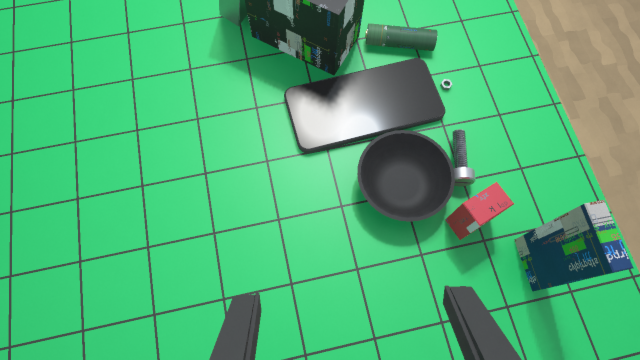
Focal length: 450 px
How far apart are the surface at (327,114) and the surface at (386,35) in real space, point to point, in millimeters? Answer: 103 millimeters
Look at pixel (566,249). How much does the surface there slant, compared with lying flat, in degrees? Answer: 90°
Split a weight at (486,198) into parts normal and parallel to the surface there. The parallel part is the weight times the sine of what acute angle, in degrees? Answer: 0°
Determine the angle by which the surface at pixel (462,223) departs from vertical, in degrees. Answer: 0°
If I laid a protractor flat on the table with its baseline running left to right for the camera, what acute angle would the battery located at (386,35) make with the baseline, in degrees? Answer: 6°
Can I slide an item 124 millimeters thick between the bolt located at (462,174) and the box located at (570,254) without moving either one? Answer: no
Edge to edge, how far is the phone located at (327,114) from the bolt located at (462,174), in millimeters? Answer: 19 millimeters
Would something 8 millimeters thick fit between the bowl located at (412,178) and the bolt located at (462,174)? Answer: no
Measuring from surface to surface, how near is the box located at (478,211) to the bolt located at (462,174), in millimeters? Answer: 13 millimeters
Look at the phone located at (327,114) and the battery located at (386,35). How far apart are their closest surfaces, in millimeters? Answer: 10 millimeters
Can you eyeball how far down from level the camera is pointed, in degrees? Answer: 70°
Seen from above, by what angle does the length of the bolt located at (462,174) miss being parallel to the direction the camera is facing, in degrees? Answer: 0°
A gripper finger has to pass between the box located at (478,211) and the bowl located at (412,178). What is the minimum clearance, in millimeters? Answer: 8 millimeters
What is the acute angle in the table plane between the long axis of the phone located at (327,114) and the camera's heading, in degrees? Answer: 72°
